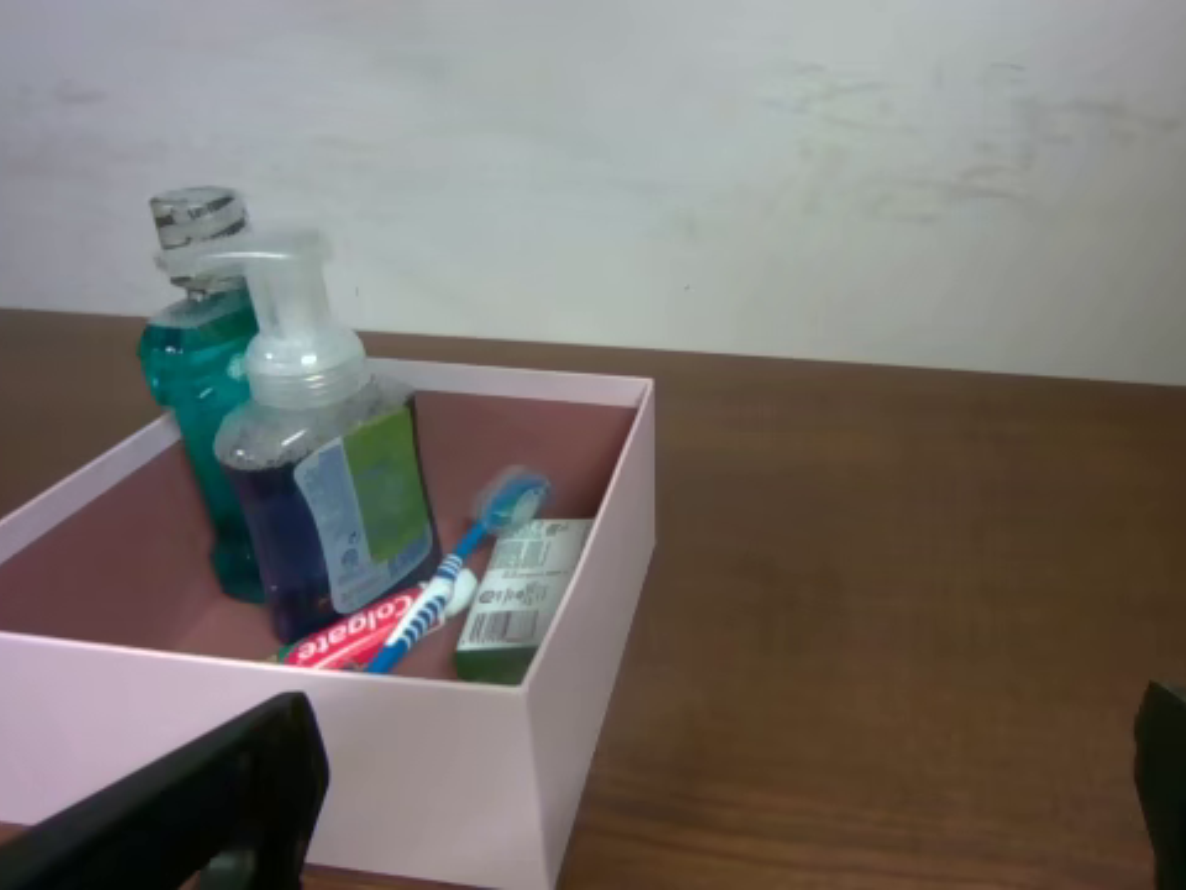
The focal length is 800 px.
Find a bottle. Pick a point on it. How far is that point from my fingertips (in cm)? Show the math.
Where the fingertips would meet: at (705, 737), depth: about 9.5 cm
Bottle: at (315, 446), depth: about 30.2 cm
Forward = object depth - fingertip depth = 30.2 - 9.5 = 20.7 cm
Right of the fingertips: about -14.8 cm
Down from the fingertips: about -3.3 cm
Straight-line distance = sqrt(forward^2 + right^2 + down^2) = sqrt(20.7^2 + (-14.8)^2 + (-3.3)^2) = 25.7 cm
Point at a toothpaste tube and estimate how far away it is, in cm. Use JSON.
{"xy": [344, 646], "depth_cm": 32.0}
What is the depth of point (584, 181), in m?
0.583
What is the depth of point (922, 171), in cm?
55.4
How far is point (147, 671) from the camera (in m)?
0.218
